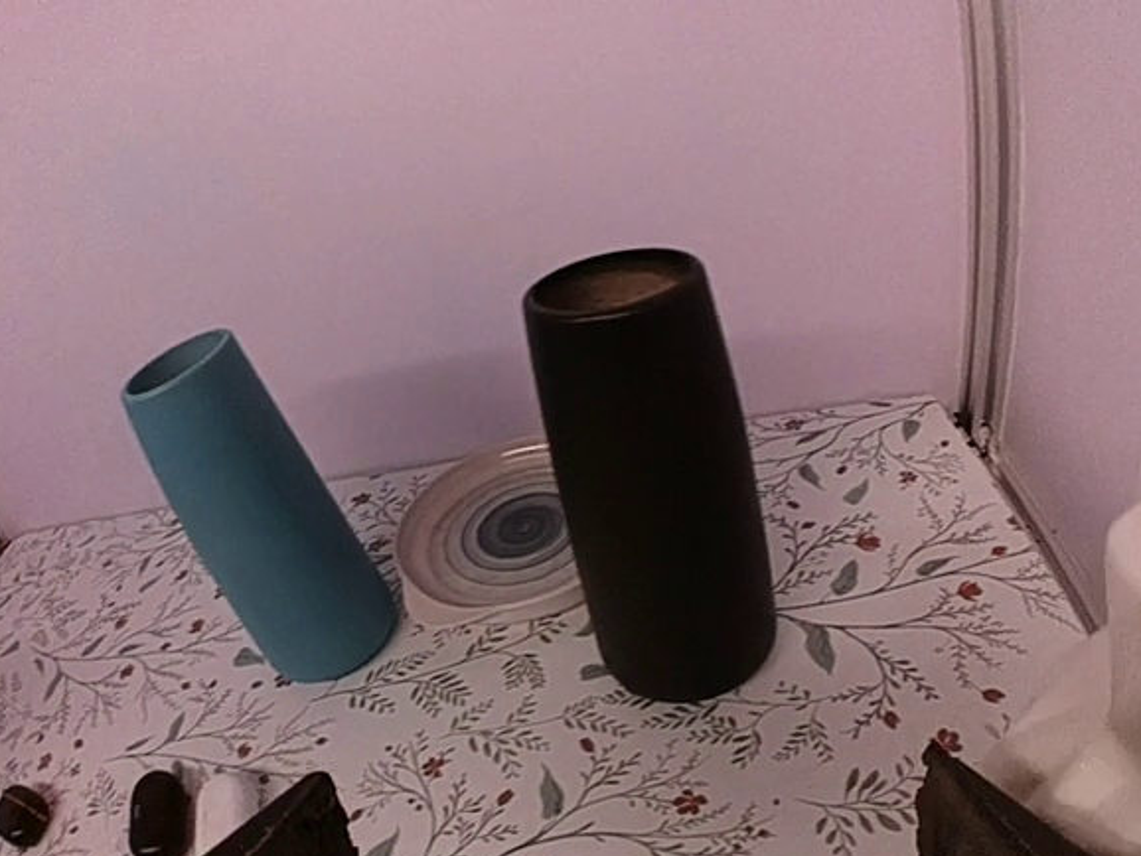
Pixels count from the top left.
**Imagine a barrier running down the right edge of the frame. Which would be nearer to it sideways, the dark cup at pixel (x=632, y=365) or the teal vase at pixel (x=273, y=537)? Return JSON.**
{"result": "the dark cup"}

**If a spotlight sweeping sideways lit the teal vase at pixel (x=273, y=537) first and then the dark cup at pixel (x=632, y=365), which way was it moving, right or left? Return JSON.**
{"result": "right"}

